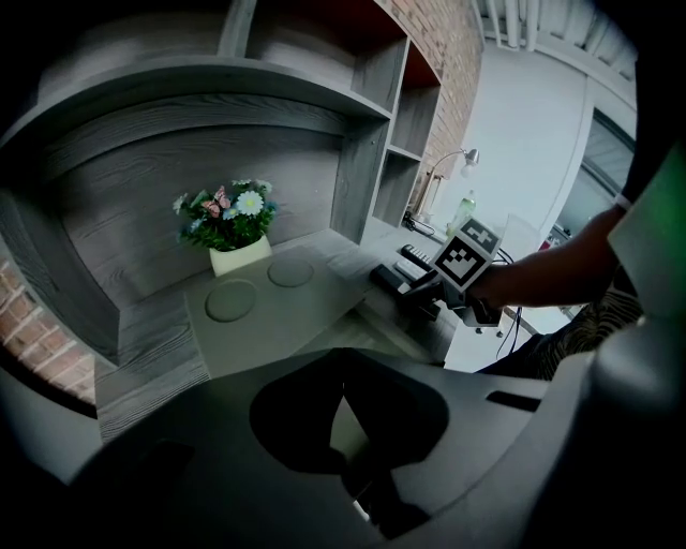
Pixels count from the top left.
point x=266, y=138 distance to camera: 244 millimeters
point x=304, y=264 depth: 299 millimeters
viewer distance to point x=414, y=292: 288 millimeters
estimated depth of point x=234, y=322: 187 millimeters
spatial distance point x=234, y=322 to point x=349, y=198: 403 millimeters
